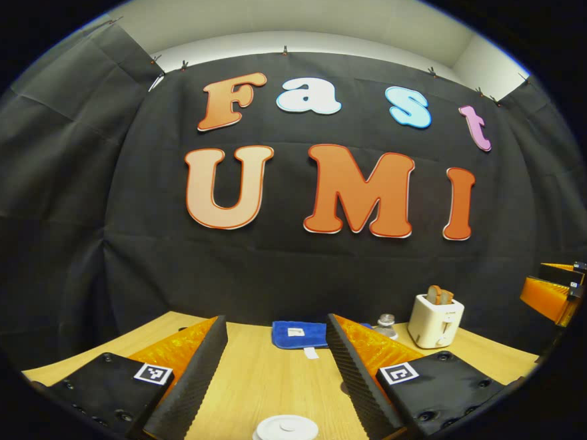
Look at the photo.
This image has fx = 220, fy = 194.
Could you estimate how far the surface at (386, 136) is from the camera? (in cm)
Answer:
66.9
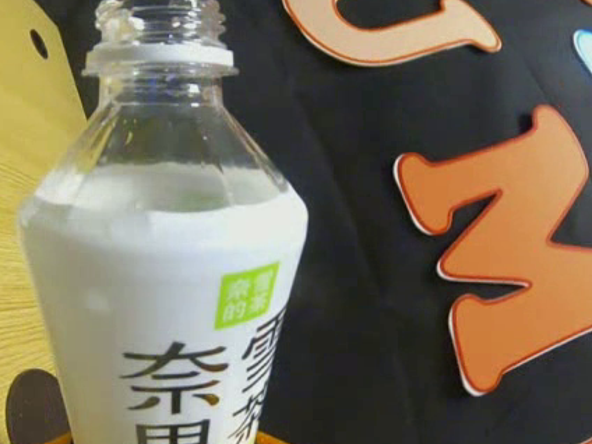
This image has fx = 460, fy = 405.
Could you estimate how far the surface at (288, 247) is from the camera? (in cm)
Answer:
8.3
